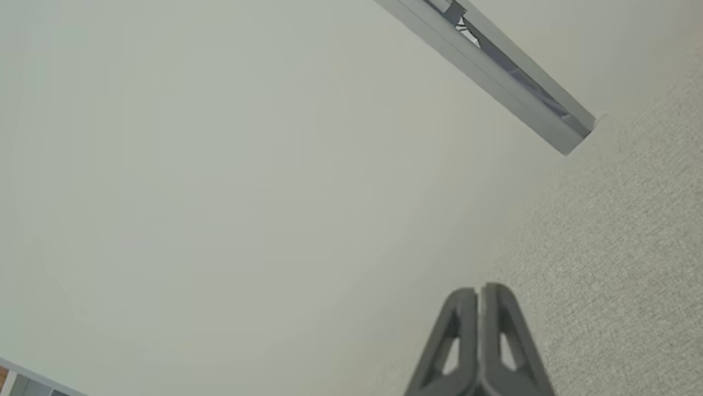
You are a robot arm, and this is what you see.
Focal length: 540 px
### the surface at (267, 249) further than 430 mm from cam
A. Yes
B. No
A.

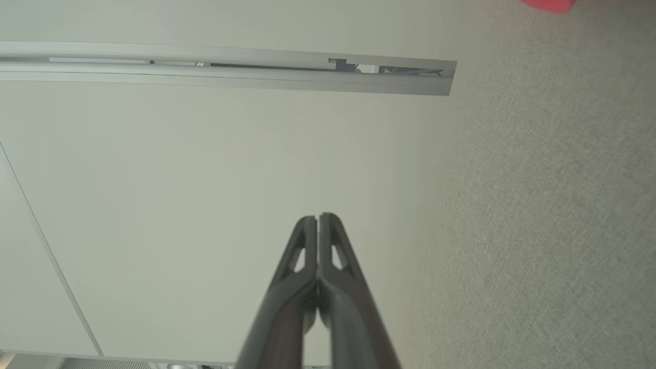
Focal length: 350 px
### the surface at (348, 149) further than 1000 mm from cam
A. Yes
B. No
B.

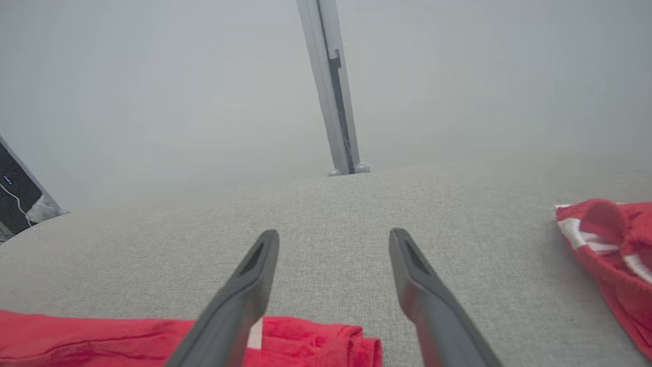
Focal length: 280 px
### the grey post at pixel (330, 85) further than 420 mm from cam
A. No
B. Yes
B.

